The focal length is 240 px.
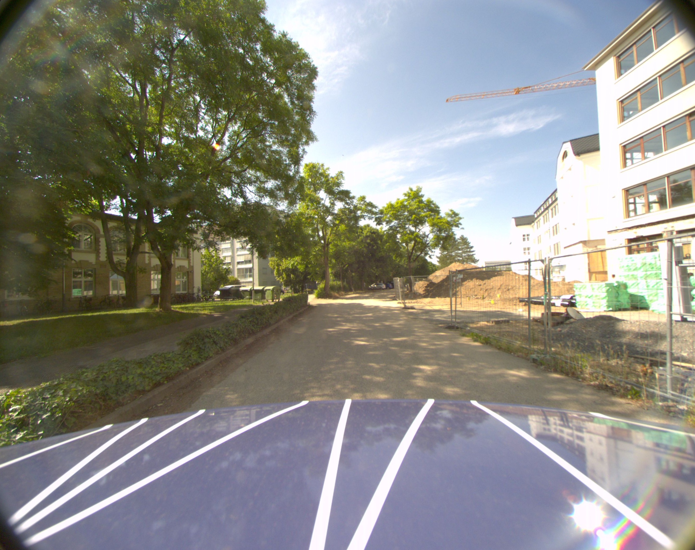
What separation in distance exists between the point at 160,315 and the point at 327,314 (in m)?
8.16

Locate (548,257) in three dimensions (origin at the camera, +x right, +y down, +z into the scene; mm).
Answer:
(47004, -4725, 57481)

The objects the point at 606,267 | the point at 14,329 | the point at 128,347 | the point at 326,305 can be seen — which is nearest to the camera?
the point at 606,267

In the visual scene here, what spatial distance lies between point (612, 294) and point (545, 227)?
58901 millimetres

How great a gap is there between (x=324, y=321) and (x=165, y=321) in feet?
22.3

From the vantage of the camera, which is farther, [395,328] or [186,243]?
[395,328]

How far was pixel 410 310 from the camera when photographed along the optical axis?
591 inches

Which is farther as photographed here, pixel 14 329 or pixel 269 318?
pixel 14 329

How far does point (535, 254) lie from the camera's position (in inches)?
2728

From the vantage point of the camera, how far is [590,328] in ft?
21.3

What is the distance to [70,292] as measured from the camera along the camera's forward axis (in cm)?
1805

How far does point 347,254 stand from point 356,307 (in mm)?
11111

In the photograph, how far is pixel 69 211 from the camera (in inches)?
184

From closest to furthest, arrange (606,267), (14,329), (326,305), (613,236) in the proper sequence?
1. (606,267)
2. (14,329)
3. (326,305)
4. (613,236)

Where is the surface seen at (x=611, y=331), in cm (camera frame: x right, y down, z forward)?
(645, 133, 600)

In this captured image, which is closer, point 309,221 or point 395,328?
point 395,328

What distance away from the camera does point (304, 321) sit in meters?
11.3

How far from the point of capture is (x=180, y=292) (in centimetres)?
2504

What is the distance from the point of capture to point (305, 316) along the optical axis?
12899 millimetres

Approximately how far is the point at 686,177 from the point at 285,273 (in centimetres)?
4180

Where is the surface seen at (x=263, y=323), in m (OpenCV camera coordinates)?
(-2.79, 1.49, 8.03)

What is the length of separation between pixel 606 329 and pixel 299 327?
9.27 m

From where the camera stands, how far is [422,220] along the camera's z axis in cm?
2385
